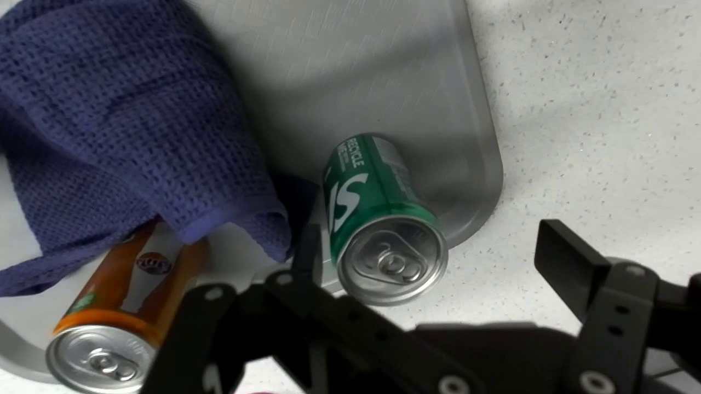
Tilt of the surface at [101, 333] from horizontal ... 3°
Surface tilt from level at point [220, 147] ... 67°
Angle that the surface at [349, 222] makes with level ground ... 81°
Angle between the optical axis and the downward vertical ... 30°
